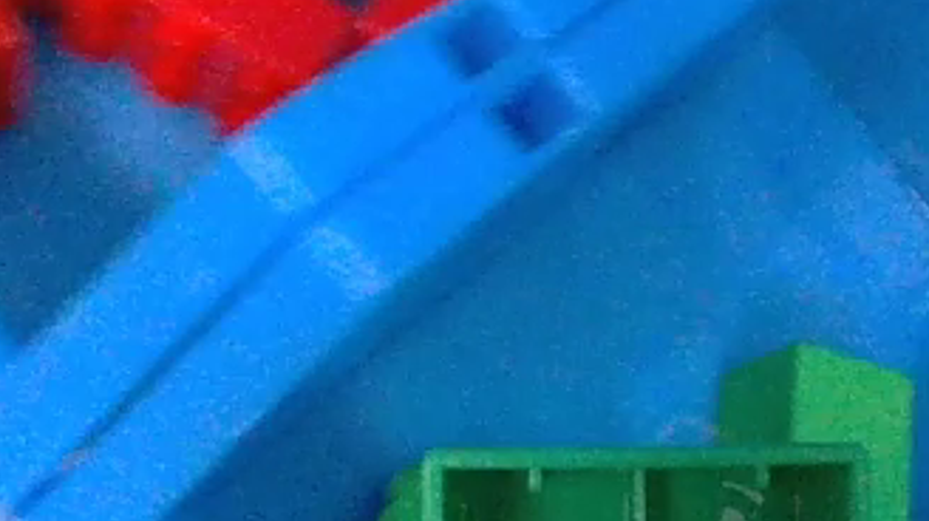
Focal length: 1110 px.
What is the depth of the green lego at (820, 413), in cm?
23.9
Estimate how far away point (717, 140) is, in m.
0.28
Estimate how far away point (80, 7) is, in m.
0.20
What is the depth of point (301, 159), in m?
0.11
